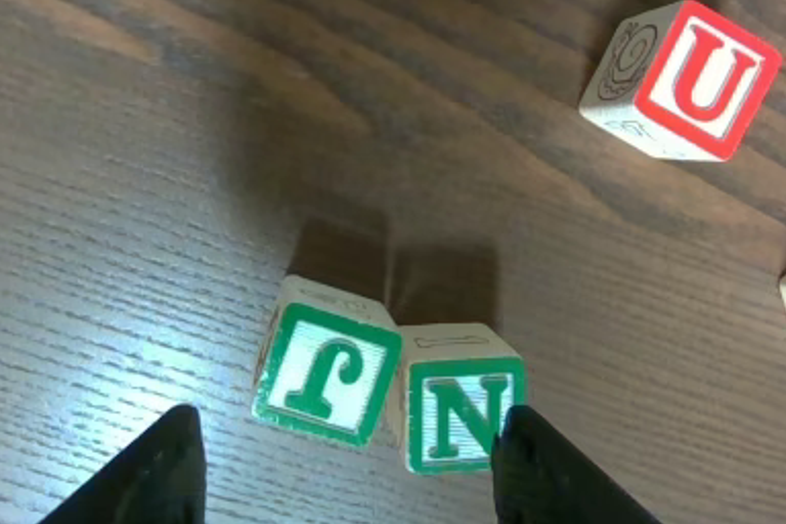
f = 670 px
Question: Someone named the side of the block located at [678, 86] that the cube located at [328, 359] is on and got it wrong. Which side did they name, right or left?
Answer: right

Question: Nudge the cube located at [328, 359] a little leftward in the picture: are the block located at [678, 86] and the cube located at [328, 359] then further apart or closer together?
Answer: further apart

